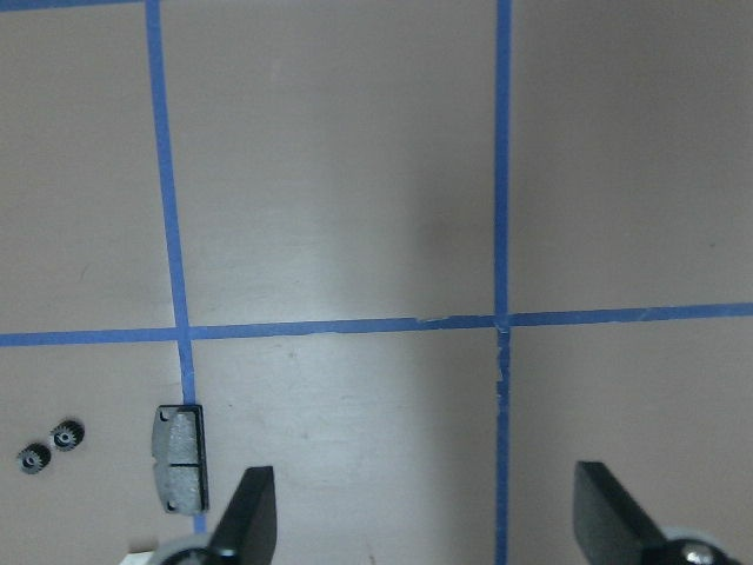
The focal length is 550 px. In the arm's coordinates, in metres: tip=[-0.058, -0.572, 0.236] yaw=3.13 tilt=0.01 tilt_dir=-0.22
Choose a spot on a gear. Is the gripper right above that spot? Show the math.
Gear: at (32, 459)
Spot straight below the gripper: (403, 324)
Offset right in the picture ≈ -0.293 m
Offset up in the picture ≈ -0.101 m
Picture right, in the arm's axes = (cos(yaw), sin(yaw)) = (cos(3.13), sin(3.13)) = (-1.000, 0.012)
Picture up, in the arm's axes = (-sin(yaw), cos(yaw)) = (-0.012, -1.000)
Move = offset right × picture right + offset up × picture up = -0.293 × (-1.000, 0.012) + (-0.101) × (-0.012, -1.000) = (0.294, 0.097) m
New position = tip + move = (-0.058, -0.572) + (0.294, 0.097) = (0.236, -0.475) m
Length of the move = √(0.294² + 0.097²) = 0.310 m
Lined up (within 0.02 m)? 0.310 ≥ 0.02, so no
